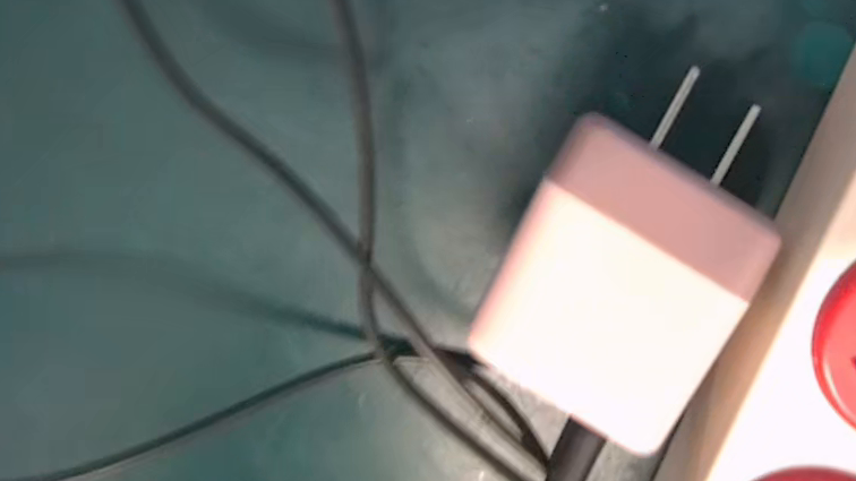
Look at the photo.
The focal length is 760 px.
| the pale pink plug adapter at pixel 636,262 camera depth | 0.123 m |
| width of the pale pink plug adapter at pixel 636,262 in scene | 0.038 m |
